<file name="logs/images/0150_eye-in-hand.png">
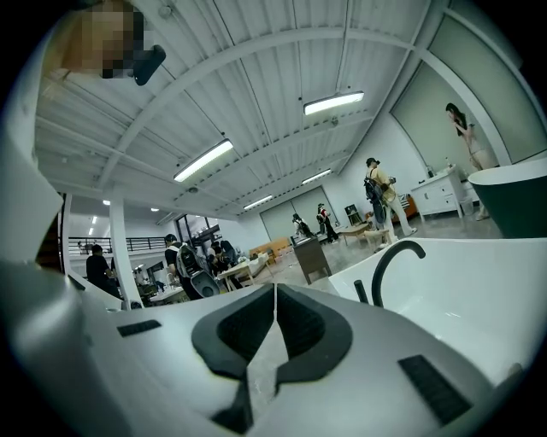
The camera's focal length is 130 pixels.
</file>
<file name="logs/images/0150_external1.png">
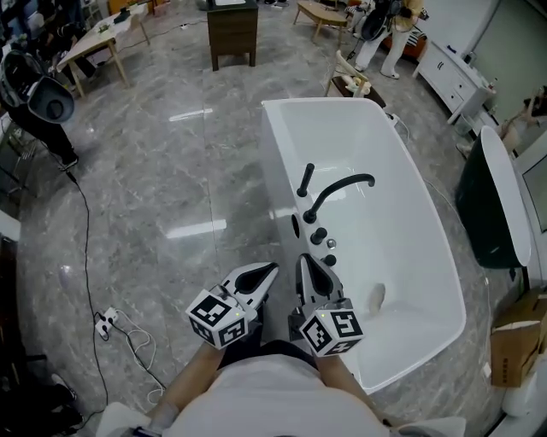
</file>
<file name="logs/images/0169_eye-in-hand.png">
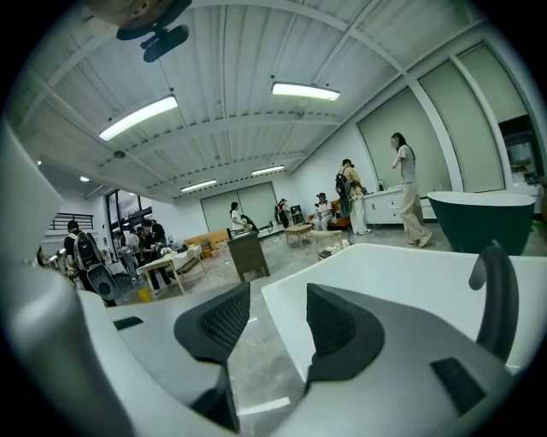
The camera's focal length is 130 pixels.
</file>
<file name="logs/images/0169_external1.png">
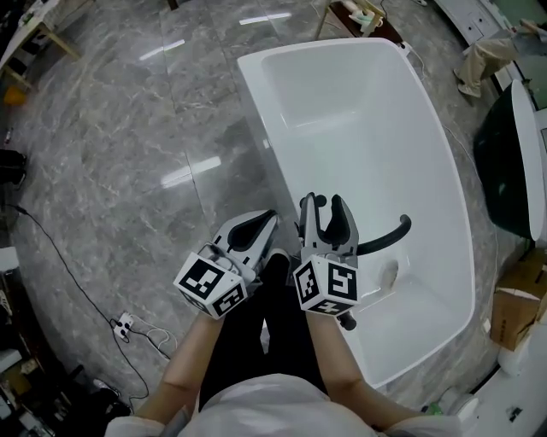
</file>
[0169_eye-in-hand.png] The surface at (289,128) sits 284 cm from the camera.
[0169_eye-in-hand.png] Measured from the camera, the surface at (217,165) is 370 cm away.
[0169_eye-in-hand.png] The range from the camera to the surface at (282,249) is 329 cm.
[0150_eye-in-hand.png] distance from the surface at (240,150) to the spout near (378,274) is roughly 285 cm
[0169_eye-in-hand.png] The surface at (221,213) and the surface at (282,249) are 299 cm apart.
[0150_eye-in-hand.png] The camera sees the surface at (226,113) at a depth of 150 cm.
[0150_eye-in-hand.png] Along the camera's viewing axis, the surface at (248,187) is 417 cm out.
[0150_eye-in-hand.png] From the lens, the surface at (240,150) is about 243 cm away.
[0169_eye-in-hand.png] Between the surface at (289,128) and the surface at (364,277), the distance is 343 cm.
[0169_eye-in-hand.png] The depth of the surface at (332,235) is 95 cm.
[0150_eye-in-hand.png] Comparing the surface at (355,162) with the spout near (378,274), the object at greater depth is the surface at (355,162).
